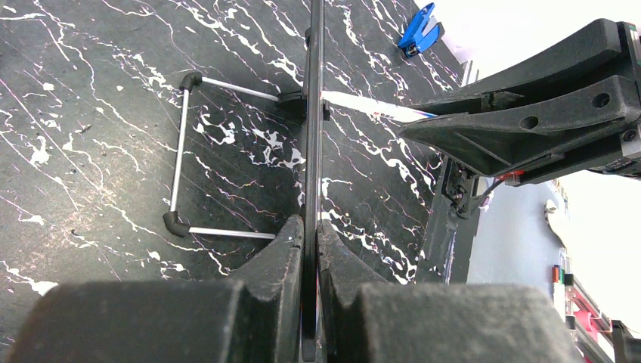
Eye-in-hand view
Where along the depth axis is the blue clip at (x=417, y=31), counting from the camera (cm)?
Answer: That's 58.0cm.
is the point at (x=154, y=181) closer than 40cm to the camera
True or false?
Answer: True
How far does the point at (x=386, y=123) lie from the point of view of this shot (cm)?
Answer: Roughly 50.0cm.
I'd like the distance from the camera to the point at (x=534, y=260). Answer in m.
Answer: The depth is 0.720m.
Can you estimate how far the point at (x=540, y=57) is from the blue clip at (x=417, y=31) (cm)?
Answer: They're about 43.3cm apart.
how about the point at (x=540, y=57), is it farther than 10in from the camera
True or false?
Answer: False
